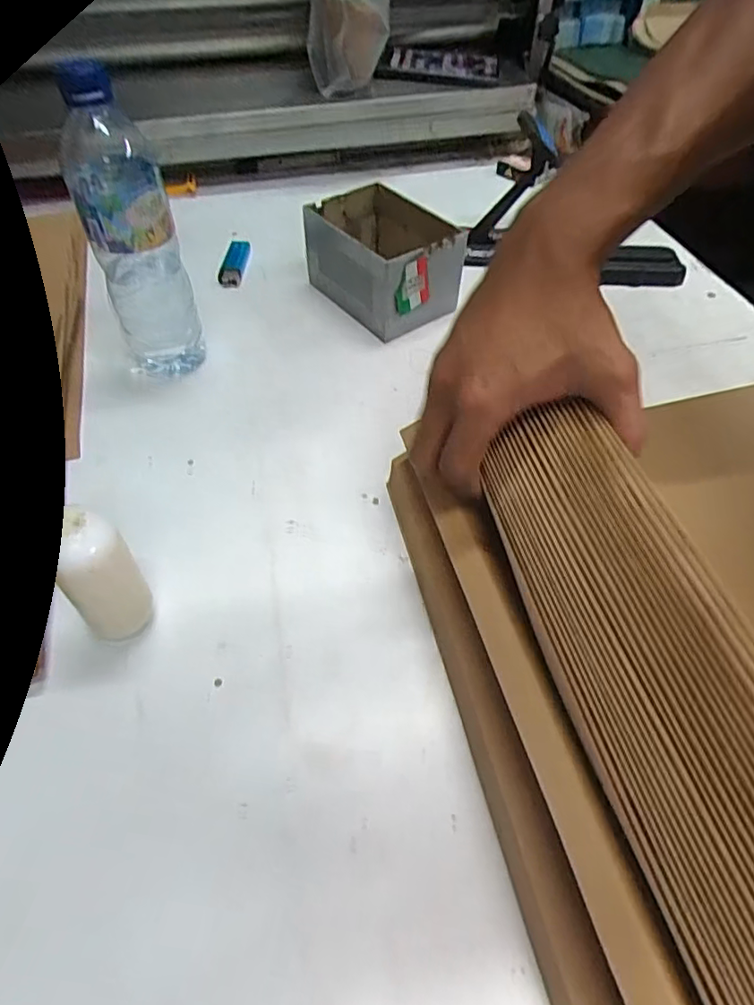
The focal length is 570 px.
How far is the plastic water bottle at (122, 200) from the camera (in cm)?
45.5
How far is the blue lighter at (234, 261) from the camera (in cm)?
64.5
